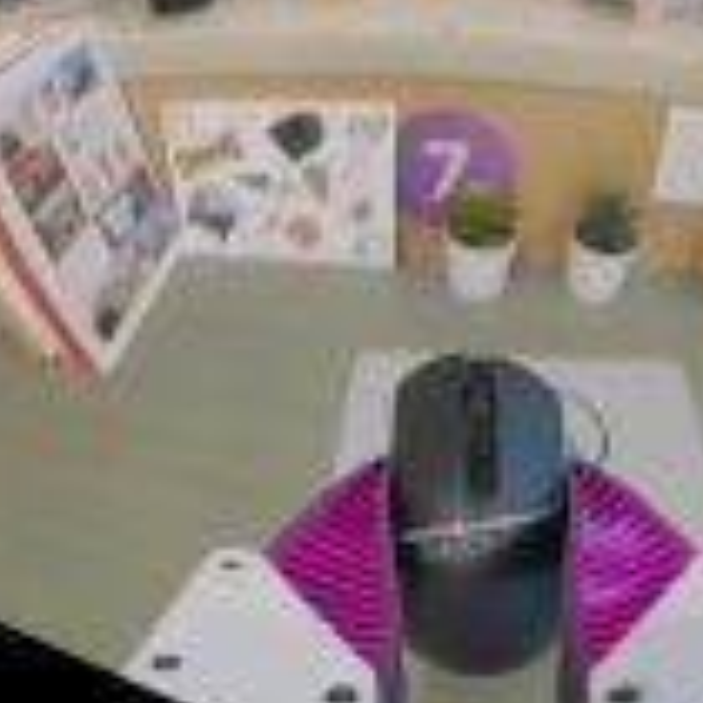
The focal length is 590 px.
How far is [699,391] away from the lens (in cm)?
53.9

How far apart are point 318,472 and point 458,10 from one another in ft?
1.66

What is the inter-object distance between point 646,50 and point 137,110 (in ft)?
1.94

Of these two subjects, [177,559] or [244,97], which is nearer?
[177,559]

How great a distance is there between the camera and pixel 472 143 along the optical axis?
60.4cm

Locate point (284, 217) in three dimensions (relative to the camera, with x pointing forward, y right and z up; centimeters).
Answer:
(69.9, -8.4, 15.9)

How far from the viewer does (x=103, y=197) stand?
60.9 cm

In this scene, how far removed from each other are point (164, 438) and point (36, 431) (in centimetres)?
16.6

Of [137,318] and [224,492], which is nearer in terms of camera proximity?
[224,492]

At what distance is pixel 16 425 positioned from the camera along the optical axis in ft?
1.94

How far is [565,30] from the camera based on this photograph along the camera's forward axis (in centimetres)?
51.5

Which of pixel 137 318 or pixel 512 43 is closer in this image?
pixel 512 43

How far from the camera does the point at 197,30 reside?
565 mm

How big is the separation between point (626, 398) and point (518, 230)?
247 mm

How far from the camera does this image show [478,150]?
0.61m

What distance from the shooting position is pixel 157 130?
65.7 cm

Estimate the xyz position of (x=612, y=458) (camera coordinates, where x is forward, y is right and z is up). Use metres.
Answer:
(0.506, 0.237, -0.108)

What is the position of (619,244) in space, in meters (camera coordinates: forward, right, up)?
(0.588, 0.292, 0.112)

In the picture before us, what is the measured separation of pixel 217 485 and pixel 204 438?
5.6 centimetres

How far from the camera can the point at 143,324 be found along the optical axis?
2.235 feet

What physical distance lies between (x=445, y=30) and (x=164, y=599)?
603 millimetres
